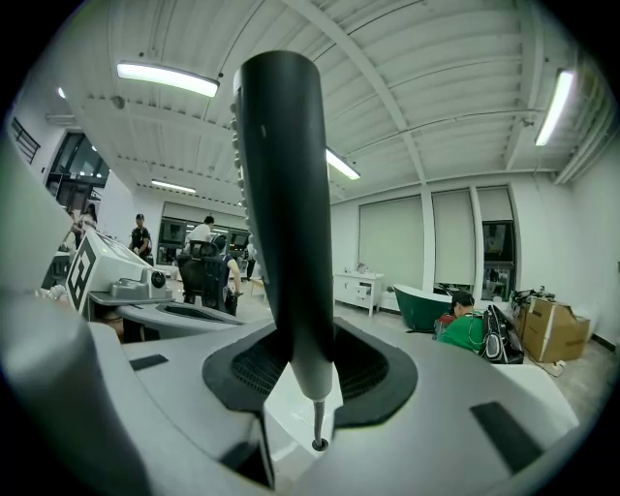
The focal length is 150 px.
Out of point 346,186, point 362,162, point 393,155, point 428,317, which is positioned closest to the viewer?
point 428,317

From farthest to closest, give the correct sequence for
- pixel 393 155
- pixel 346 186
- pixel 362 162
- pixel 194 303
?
pixel 346 186 → pixel 362 162 → pixel 393 155 → pixel 194 303

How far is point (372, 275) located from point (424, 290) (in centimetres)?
112.1

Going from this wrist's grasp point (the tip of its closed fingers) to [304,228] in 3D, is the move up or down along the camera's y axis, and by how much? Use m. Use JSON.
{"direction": "up", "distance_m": 0.061}

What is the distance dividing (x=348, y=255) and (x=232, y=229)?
4.512 metres

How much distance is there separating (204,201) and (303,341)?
6.200 metres

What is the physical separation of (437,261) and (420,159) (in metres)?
1.992

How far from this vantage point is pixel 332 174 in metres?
3.090

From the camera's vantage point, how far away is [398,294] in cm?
226.4

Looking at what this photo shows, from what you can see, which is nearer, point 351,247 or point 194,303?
point 194,303

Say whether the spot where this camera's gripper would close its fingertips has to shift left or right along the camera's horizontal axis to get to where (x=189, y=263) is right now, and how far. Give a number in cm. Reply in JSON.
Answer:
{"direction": "left", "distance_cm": 112.4}

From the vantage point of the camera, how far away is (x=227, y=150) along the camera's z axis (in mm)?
2283

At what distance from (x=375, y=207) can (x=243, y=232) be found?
16.178 feet

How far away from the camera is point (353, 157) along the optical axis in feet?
7.974

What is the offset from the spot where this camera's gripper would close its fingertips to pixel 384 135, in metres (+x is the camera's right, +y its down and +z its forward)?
(1.097, -1.746, 1.664)

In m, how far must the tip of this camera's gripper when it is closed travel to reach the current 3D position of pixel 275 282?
0.051

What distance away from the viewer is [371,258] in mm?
3499

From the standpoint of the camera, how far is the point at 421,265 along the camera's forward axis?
2.649 metres

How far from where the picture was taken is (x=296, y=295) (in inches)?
2.78

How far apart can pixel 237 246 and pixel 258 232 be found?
630.6 cm

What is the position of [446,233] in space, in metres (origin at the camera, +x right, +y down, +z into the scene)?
(2.679, -0.256, 2.322)

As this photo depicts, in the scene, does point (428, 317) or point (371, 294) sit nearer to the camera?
point (428, 317)

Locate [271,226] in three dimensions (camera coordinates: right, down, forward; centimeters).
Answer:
(-1.8, -0.9, 6.5)

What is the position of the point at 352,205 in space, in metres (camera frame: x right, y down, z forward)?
(1.126, -1.153, 3.966)

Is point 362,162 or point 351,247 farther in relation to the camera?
point 351,247

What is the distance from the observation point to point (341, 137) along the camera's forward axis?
1.960m

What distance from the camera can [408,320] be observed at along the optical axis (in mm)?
2118
